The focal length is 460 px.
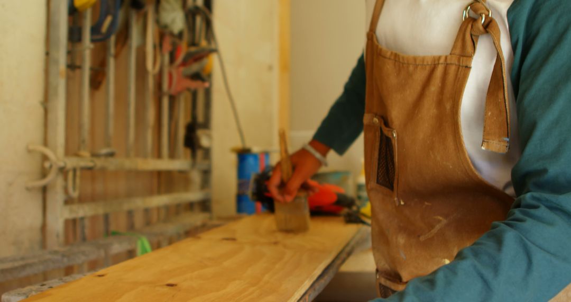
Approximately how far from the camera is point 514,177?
27.7 inches

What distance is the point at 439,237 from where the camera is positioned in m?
1.02

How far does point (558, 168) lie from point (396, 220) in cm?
51

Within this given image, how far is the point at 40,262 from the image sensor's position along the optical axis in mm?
1249

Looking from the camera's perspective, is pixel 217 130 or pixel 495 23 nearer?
pixel 495 23

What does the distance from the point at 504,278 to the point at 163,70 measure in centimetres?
179

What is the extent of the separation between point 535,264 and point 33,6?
57.8 inches

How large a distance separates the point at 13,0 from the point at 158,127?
99cm

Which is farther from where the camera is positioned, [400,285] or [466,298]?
[400,285]

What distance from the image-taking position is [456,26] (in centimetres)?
90

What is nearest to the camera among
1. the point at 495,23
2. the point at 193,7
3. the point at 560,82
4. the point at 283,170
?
the point at 560,82

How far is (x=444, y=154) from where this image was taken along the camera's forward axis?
91 centimetres

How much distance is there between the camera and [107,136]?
171cm

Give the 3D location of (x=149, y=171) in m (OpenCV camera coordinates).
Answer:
(-0.64, 0.10, 2.16)

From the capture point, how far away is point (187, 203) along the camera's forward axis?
7.91ft

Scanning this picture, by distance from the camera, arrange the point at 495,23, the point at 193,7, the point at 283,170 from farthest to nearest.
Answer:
the point at 193,7 > the point at 283,170 > the point at 495,23

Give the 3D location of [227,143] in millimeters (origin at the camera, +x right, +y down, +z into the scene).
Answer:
(-383, -47, 3029)

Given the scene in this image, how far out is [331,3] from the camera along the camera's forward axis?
3.47 metres

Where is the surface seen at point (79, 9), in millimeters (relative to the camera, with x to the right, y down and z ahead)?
(-665, -455, 1493)

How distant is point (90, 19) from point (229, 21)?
5.13 ft

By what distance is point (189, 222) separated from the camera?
6.64ft

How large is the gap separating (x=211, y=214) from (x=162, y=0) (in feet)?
3.36

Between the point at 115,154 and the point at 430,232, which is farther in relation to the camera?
the point at 115,154
